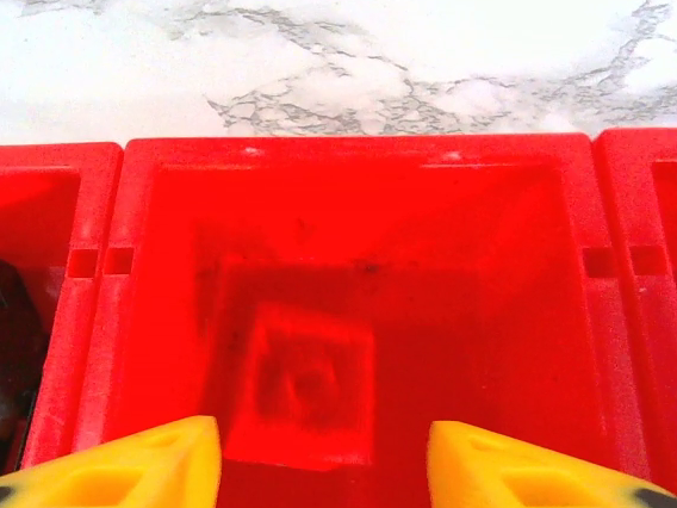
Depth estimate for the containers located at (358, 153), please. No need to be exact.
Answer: 12 cm
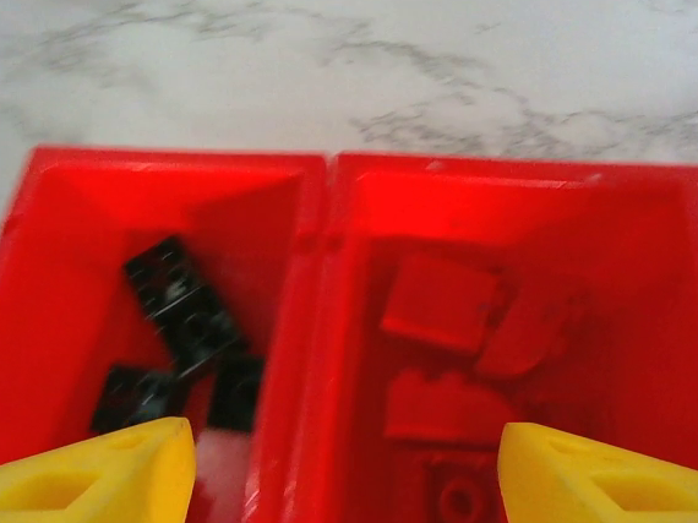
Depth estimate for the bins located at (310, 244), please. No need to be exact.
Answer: 16 cm
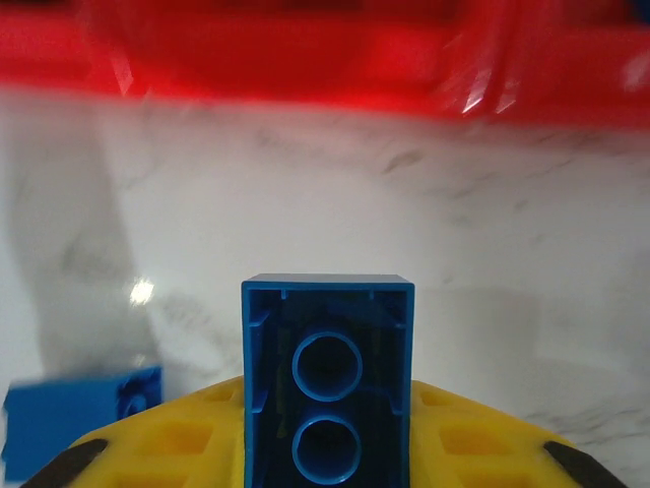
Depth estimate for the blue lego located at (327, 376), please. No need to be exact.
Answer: 8 cm
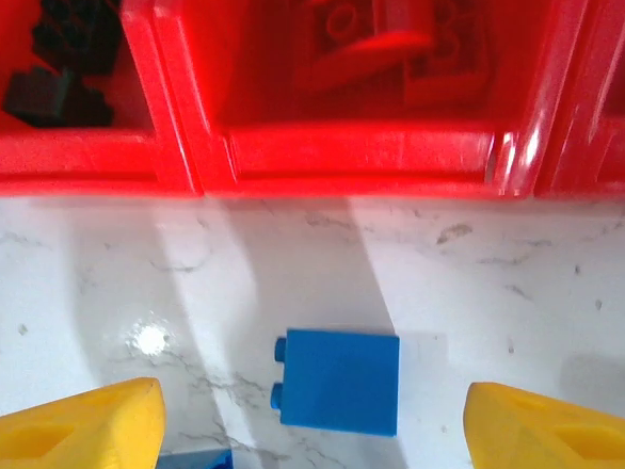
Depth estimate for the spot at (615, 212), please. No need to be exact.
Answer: 16 cm
